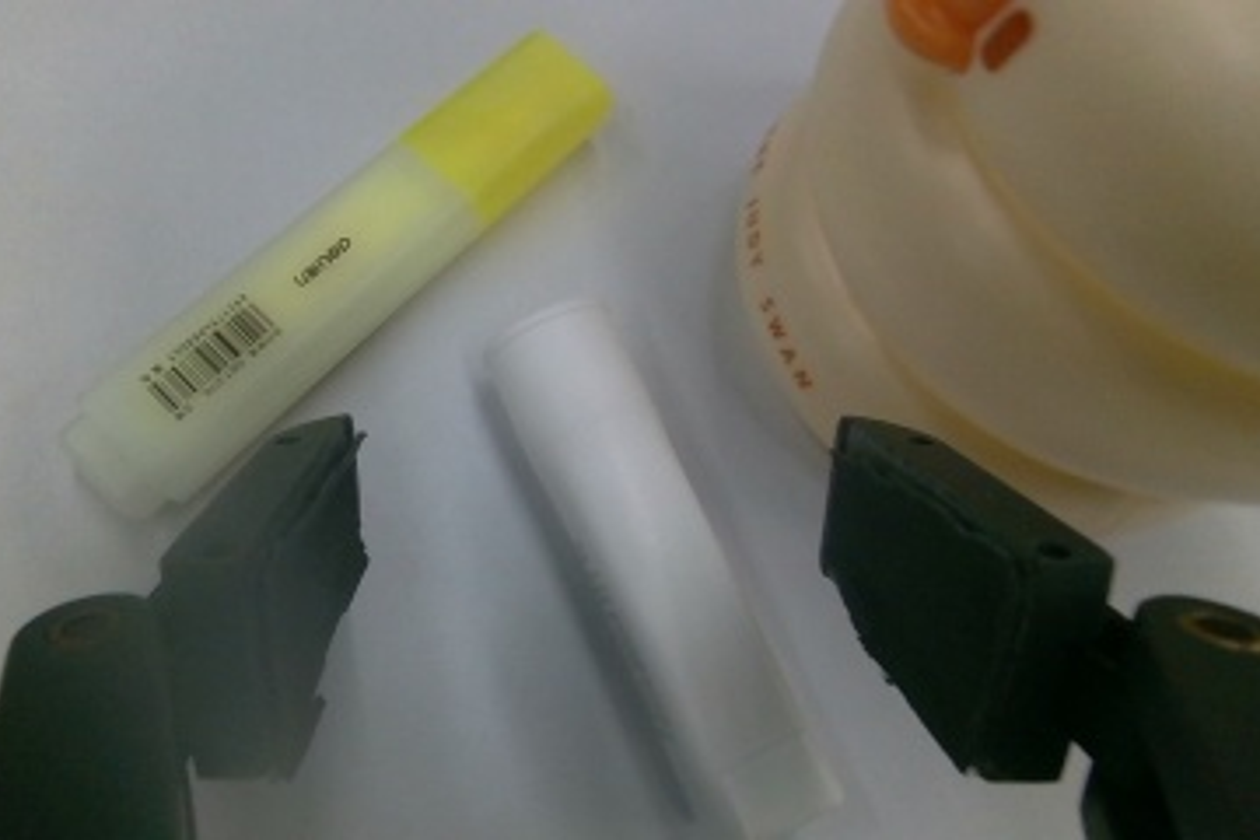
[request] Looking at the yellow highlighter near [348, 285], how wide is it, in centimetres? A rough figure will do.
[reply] 2 centimetres
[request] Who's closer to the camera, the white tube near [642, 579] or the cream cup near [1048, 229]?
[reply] the cream cup
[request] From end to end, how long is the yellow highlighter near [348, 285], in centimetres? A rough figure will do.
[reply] 12 centimetres
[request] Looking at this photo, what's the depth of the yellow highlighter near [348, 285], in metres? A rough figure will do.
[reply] 0.14 metres
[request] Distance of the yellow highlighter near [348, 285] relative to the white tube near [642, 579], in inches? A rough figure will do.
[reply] 3 inches
